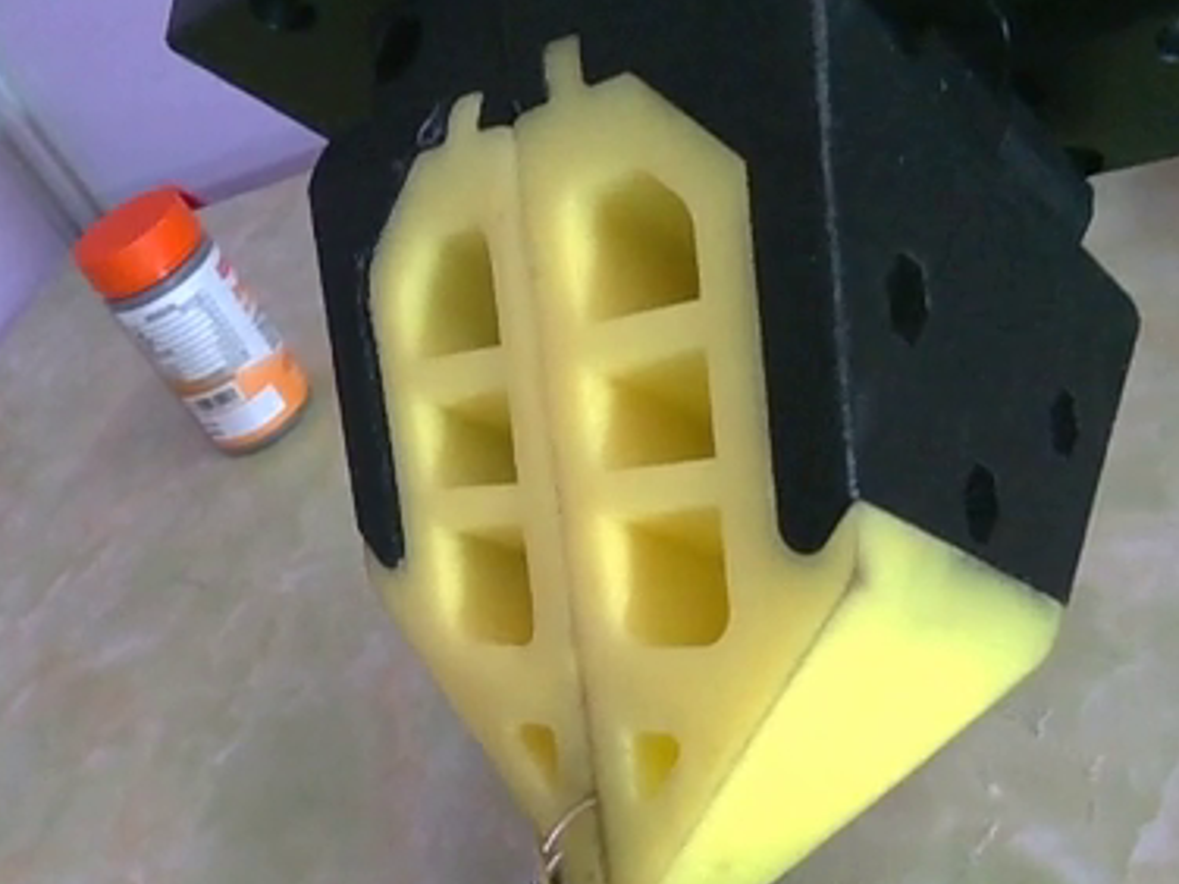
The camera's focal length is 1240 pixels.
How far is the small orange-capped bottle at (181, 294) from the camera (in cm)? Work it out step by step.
Actual size ~ 11.5 cm
Edges: (114, 207), (284, 428)
Apparent size = sqrt((284 - 114)**2 + (428 - 207)**2) = 279 px
Distance = focal length * actual size / apparent size = 1240 * 11.5 / 279 = 51.1 cm
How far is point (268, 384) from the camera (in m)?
0.542
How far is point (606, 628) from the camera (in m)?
0.094
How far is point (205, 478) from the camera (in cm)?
56.2
